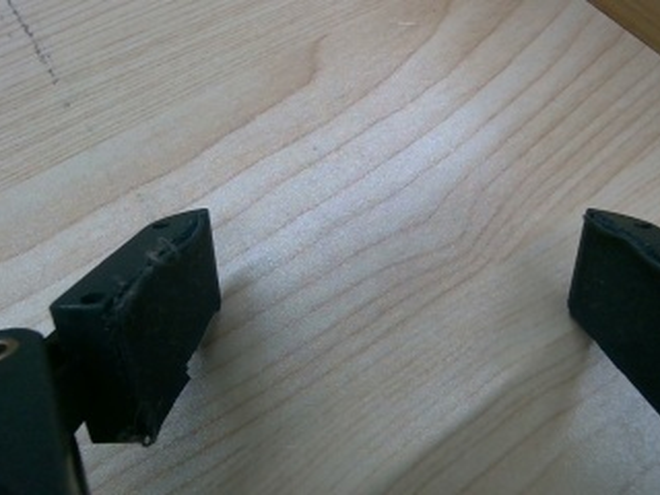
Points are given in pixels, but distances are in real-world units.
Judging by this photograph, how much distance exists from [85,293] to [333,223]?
0.057 meters

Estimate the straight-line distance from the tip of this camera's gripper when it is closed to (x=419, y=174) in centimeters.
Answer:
2.2

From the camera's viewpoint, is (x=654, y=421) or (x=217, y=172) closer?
(x=654, y=421)

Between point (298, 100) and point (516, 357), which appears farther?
point (298, 100)

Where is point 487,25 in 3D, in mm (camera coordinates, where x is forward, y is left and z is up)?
(134, -49, 68)

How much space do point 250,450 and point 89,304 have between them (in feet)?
0.148

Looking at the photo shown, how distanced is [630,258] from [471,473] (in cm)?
5.0

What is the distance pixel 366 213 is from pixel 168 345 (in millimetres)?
55

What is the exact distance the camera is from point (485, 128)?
0.118 m

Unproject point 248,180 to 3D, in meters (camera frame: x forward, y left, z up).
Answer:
(0.116, 0.020, 0.017)

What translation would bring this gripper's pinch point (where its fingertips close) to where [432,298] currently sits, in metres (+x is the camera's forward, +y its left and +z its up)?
(-0.010, -0.005, -0.009)

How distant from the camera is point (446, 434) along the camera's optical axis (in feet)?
0.291

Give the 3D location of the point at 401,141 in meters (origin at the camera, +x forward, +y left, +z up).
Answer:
(0.118, -0.019, 0.028)

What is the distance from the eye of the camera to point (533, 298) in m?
0.099

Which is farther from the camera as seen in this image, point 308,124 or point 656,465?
point 308,124

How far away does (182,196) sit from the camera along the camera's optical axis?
115mm

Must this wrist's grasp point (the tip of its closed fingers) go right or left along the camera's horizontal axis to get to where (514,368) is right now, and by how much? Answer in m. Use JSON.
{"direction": "right", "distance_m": 0.021}

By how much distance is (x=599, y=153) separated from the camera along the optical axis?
0.372 feet

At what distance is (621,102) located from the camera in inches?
4.71

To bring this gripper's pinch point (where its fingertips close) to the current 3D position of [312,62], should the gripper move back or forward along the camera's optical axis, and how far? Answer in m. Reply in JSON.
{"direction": "forward", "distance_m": 0.021}

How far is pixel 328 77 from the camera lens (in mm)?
128

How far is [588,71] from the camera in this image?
0.409 ft

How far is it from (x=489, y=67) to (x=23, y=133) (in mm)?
130

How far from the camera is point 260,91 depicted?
12.8cm

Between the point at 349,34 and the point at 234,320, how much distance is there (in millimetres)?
92
